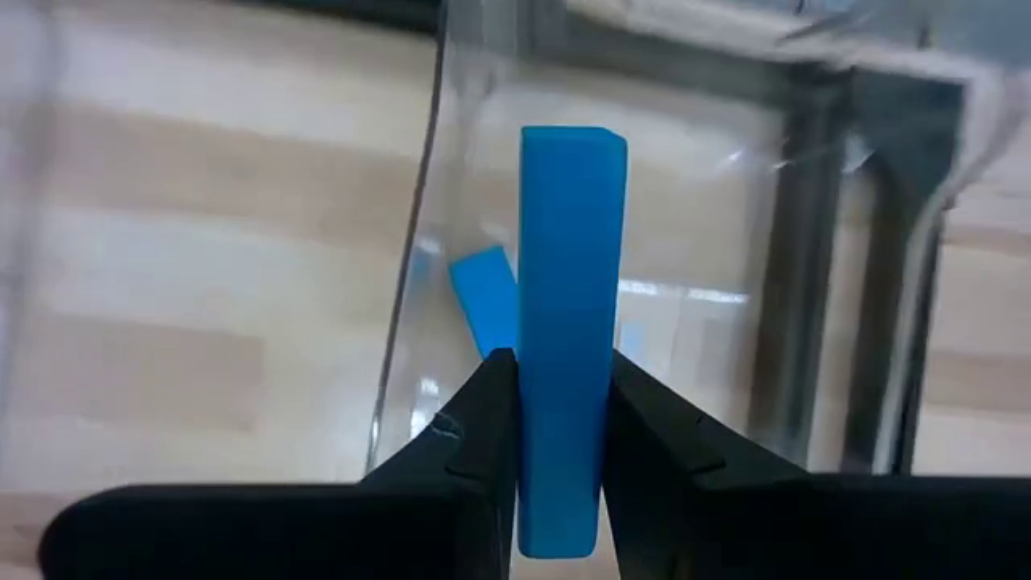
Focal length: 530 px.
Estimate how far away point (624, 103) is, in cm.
24.5
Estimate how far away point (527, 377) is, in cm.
8.2
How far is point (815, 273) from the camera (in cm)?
24.3
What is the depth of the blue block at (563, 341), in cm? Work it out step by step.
True size ≈ 1.4 cm
Opposite edges: (519, 341), (613, 343)
Size in pixels = √((613 - 519)² + (343 - 341)²) = 94 px
Distance = focal length · true size / size in pixels = 530 · 1.4 / 94 = 7.9 cm
